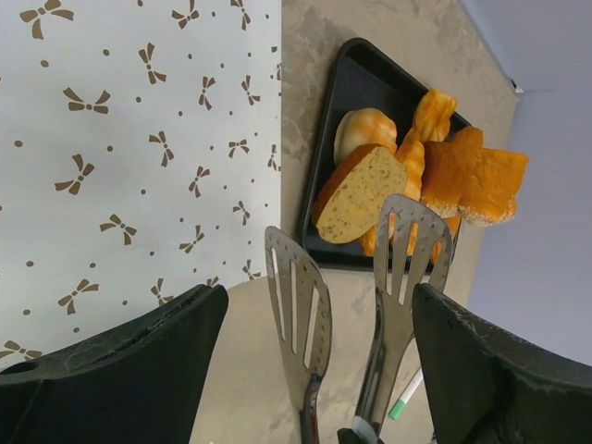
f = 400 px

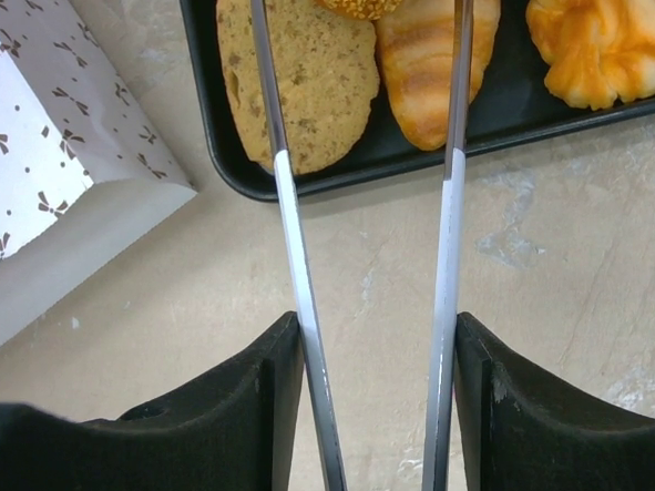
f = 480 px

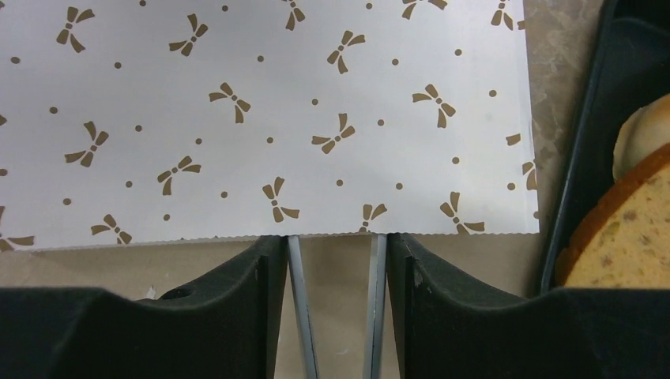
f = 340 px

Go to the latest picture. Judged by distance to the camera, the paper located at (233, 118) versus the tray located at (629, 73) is closer.
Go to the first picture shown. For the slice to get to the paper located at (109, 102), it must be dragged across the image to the left.
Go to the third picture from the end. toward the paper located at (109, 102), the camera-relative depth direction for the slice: closer
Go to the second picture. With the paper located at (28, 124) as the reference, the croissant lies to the right in the picture.
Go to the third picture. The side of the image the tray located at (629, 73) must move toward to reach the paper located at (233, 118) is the left.
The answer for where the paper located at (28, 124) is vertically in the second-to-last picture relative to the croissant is down.
